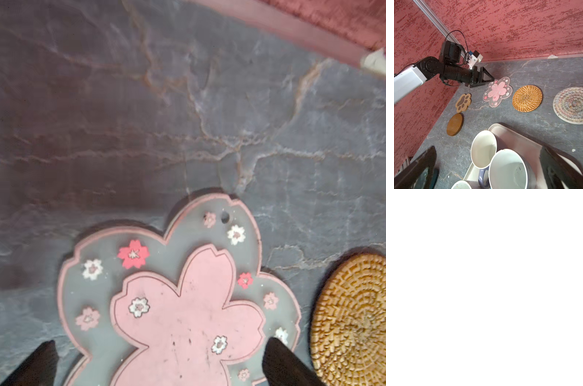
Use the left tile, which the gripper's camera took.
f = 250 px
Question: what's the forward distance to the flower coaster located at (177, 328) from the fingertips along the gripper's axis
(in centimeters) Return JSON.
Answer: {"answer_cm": 3.7}

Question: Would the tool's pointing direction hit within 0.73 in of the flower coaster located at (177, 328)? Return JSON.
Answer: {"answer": false}

